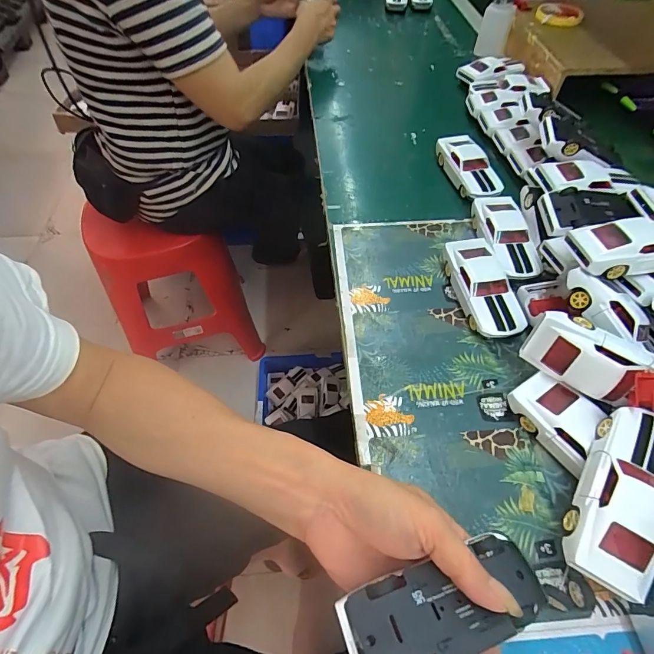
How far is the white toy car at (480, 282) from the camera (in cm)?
42.8
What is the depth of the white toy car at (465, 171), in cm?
55.0
